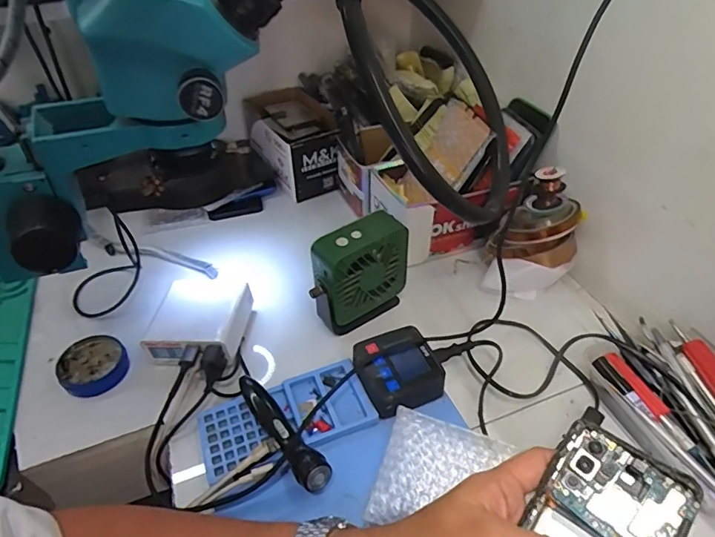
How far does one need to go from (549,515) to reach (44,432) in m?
0.423

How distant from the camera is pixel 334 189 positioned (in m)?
0.709

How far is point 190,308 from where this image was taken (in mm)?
504

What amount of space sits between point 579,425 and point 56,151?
0.435m

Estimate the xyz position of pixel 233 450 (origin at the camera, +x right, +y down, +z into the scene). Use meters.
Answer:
(-0.106, 0.155, 0.402)

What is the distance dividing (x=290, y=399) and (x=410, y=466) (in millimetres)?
127

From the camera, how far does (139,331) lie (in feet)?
1.660

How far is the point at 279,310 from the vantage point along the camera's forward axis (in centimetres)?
76.0

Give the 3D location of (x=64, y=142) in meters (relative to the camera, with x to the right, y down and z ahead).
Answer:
(-0.232, -0.100, 0.376)

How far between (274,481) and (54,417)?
0.735 feet

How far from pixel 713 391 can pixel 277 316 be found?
56.0 centimetres

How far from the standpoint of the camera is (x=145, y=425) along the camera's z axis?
1.416ft

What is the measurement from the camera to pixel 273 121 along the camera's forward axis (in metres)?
0.731

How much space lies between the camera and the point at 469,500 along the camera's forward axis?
265 millimetres

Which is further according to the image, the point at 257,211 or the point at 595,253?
the point at 257,211

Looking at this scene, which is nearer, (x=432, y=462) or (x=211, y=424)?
(x=432, y=462)

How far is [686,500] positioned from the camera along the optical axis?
268 mm

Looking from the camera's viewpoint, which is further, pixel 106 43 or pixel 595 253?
pixel 595 253

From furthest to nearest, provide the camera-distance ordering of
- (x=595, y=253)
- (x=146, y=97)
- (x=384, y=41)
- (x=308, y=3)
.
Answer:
(x=308, y=3), (x=384, y=41), (x=595, y=253), (x=146, y=97)

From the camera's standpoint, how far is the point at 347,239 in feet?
1.476

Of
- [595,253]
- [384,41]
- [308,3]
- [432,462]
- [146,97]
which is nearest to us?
[432,462]

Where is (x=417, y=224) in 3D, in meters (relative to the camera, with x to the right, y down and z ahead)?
(0.069, -0.050, 0.541)

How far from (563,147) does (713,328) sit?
244 mm
